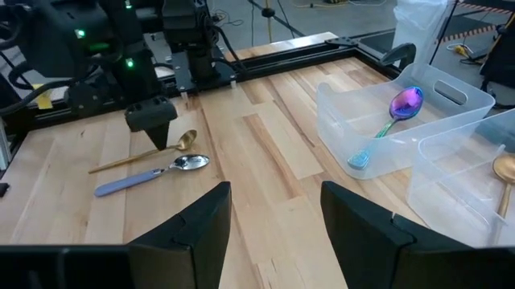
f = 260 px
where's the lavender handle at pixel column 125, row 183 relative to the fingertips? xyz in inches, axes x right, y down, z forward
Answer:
[-7.7, 1.3, 10.3]
